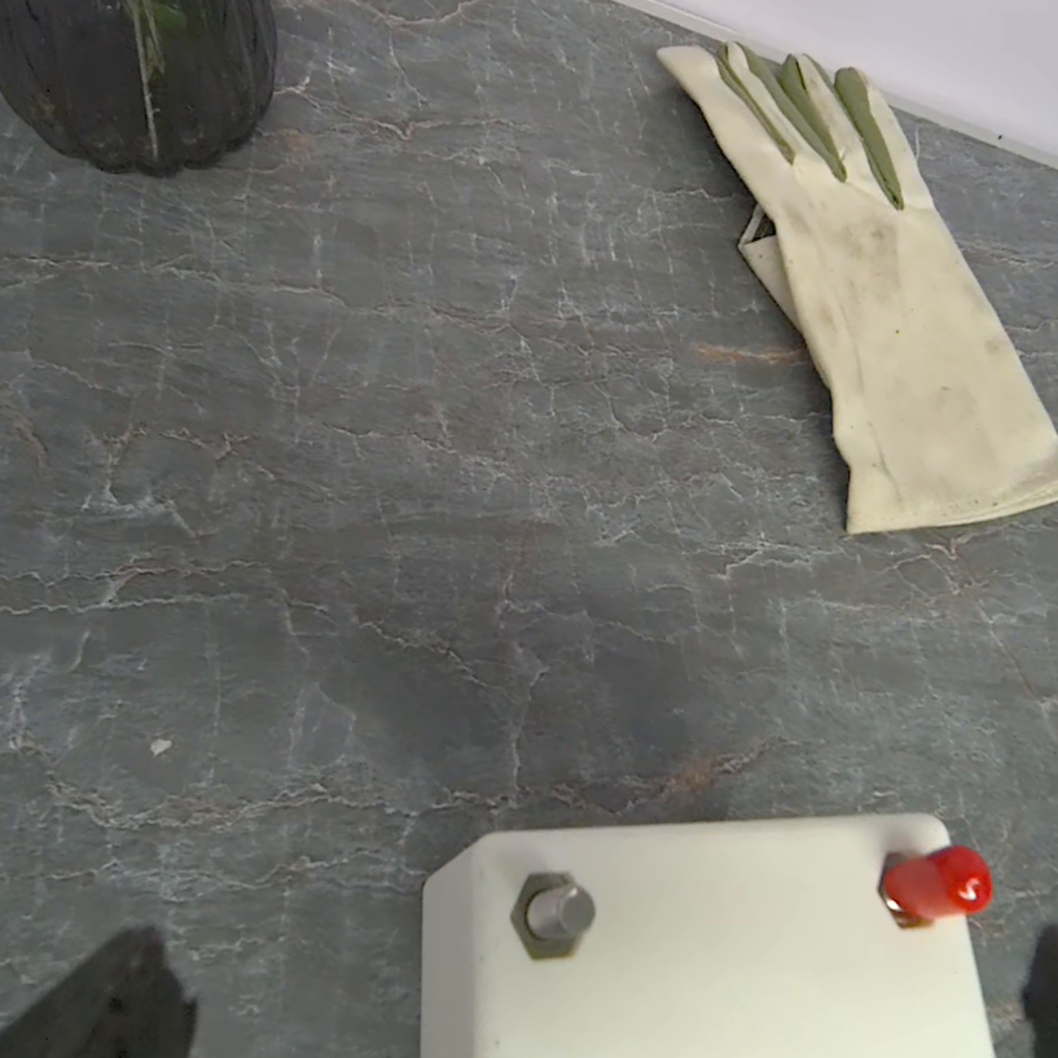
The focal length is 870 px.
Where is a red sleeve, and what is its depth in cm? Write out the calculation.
Position in the image: (934, 886)
Opposite edges: (882, 895), (992, 875)
Apparent size = sqrt((992 - 882)**2 + (895 - 875)**2) = 112 px
True size ~ 2.4 cm
Depth = focal length * true size / apparent size = 870 * 2.4 / 112 = 18.6 cm
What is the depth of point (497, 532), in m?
0.32
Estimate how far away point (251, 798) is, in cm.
26.2
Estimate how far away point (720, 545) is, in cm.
34.1
